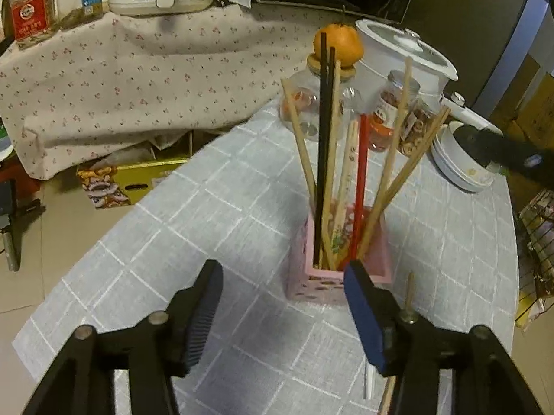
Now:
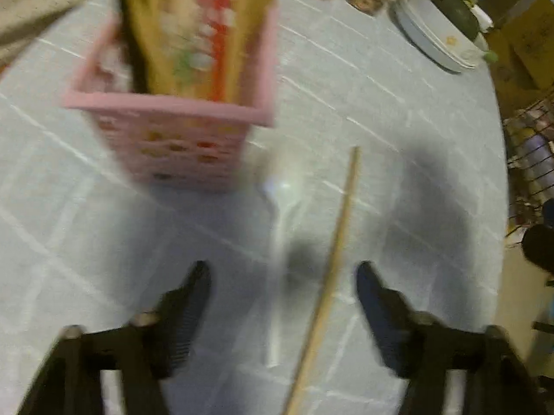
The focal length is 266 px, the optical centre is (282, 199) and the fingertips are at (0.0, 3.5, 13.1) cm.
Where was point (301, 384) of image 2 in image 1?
[383, 410]
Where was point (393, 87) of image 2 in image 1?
[431, 221]
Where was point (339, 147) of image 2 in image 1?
[401, 273]
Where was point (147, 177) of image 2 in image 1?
[302, 297]
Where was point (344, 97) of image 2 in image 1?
[402, 237]
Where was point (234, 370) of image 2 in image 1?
[347, 404]
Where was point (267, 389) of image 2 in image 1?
out of view
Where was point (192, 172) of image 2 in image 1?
[331, 296]
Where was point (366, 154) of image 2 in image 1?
[416, 275]
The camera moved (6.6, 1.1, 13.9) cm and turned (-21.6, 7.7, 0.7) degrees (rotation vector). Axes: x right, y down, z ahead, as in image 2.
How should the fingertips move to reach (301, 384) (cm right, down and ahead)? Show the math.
In image 1: (383, 410)
Lens distortion: too large to triangulate
Depth ≈ 15.1 cm
Right of the camera ≈ 1.3 cm
Down from the camera ≈ 12.7 cm
Offset = (right, down, depth) − fingertips = (1.3, 12.7, 15.1) − (0.0, 3.5, 13.1) = (1.3, 9.2, 2.0) cm
If I closed now, would that point be between the fingertips? no
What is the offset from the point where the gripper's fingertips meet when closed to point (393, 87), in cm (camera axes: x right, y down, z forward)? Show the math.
In image 1: (431, 221)
Lens distortion: too large to triangulate
Depth ≈ 26.5 cm
Right of the camera ≈ 12.6 cm
Down from the camera ≈ -12.8 cm
Offset = (right, down, depth) − fingertips = (12.6, -12.8, 26.5) − (0.0, 3.5, 13.1) = (12.6, -16.3, 13.4) cm
If I closed now, would that point be between the fingertips? no
